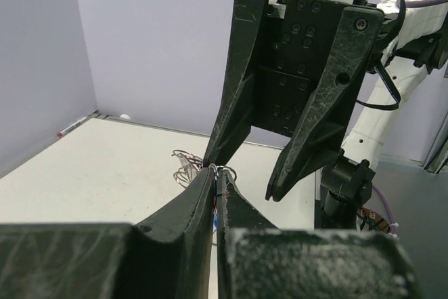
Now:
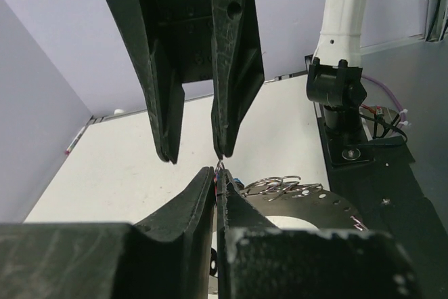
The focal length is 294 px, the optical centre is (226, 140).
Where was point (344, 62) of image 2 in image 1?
[367, 162]
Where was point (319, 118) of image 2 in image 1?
[316, 200]
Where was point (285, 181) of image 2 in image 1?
hidden
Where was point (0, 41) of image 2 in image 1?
[52, 10]
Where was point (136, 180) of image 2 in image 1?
[124, 190]
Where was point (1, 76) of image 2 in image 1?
[37, 40]
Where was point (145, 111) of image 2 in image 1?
[152, 127]
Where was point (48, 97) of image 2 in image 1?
[67, 76]
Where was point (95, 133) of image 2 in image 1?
[95, 127]
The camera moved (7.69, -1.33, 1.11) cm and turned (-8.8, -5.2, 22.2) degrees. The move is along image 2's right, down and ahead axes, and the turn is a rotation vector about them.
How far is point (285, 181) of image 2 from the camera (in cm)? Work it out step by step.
In image 1: hidden, so can't triangulate
Estimated depth ≈ 53.1 cm
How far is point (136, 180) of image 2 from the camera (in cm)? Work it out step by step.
In image 1: (124, 190)
Lens distortion: small
Corrected for the turn = (124, 190) rotated by (8.8, 5.2, -22.2) degrees = (171, 173)
Shift in x = 171 - 136 = 35 px
Pixels from centre = 171 - 226 = -55 px
Depth = (focal length × move right - pixels from centre × move ahead) / shift = (294 × 7.69 - (-55) × 1.11) / 35 = (2260.86 - (-61.05)) / 35 = 2321.91 / 35 = 66.3 cm
